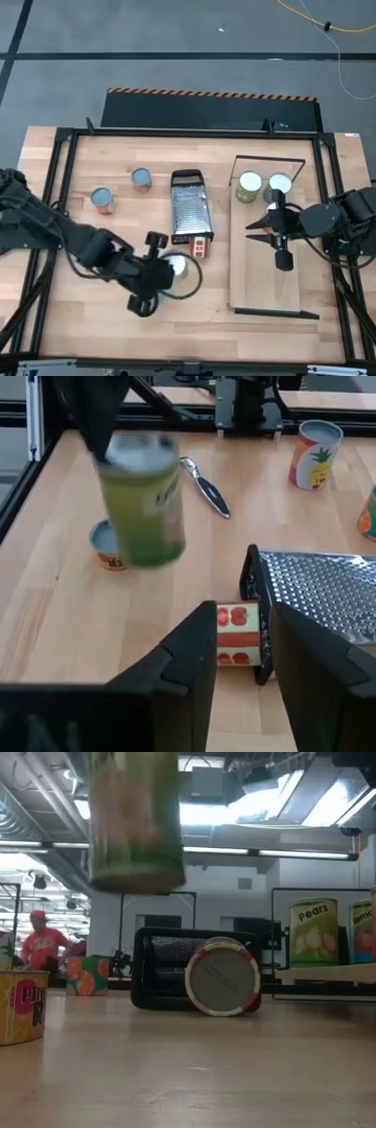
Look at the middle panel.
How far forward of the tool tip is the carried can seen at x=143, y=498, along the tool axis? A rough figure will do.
6 inches.

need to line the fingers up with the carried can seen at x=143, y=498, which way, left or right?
Left.

